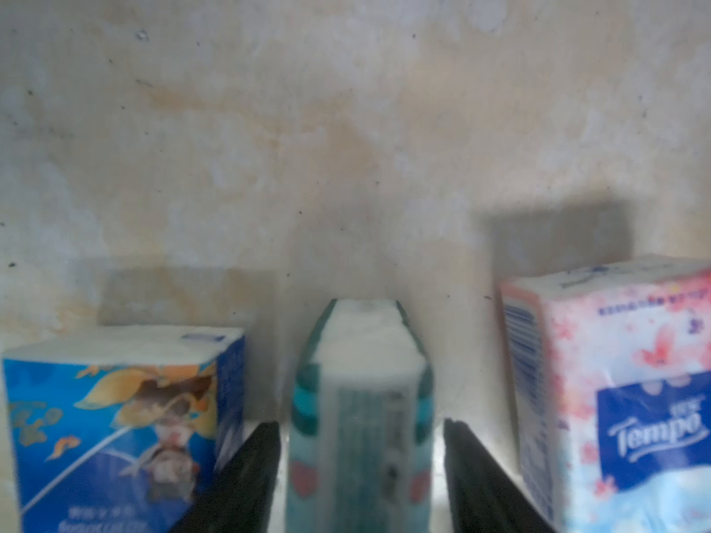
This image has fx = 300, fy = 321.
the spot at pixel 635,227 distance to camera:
10.1 cm
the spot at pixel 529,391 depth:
8.9 cm
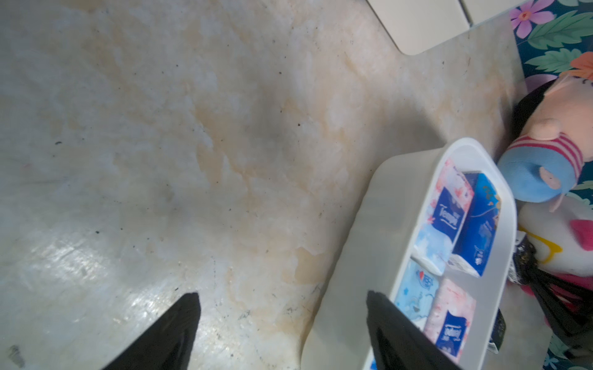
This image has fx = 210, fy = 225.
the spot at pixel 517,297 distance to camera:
39.5 cm
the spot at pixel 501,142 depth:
32.7 cm
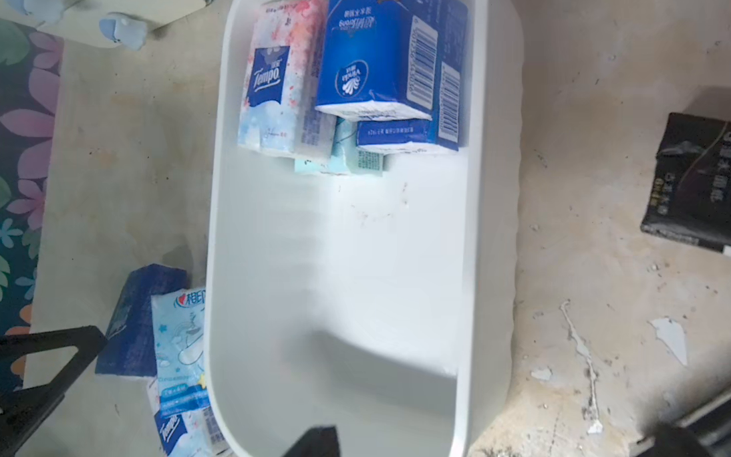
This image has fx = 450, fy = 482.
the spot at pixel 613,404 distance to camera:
18.2 cm
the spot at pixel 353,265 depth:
28.2 cm
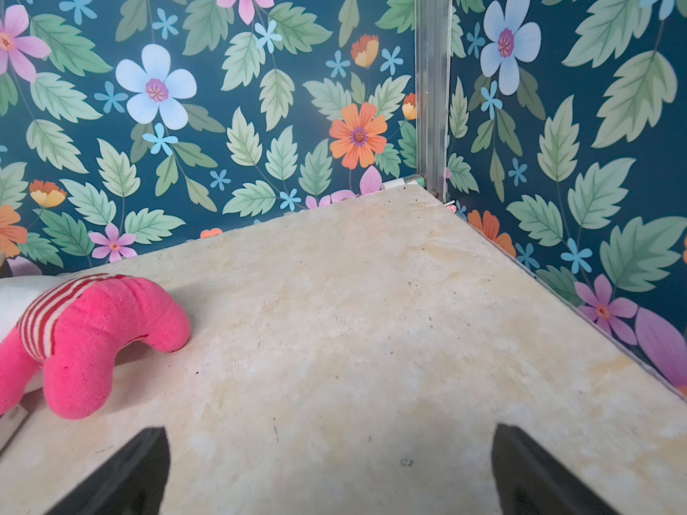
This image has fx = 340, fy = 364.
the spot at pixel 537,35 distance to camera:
32.7 cm
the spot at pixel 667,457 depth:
20.6 cm
